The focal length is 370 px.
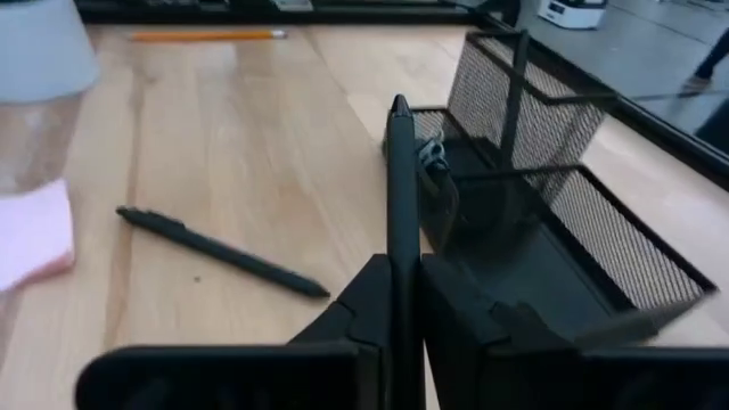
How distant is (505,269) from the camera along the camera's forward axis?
23.7cm

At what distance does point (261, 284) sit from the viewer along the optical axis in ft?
0.689

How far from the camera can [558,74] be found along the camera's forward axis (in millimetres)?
251

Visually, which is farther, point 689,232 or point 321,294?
point 689,232

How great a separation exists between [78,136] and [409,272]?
31.0 centimetres

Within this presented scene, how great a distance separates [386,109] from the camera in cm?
37.1

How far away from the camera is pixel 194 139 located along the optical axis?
0.299m

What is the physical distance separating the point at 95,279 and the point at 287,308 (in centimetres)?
10.6

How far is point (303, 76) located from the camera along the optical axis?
0.403m

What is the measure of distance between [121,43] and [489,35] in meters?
0.395

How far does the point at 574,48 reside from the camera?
10.514 feet

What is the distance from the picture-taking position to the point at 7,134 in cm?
27.5

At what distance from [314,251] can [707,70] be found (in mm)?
4360

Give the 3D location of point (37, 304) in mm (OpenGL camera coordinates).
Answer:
(-167, -50, -185)

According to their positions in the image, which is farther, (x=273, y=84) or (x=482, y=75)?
(x=273, y=84)

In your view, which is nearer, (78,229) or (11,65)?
(78,229)

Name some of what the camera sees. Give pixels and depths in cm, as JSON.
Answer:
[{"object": "pen", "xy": [399, 232], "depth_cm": 10.1}]

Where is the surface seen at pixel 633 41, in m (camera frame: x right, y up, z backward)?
(2.599, 1.607, -3.542)
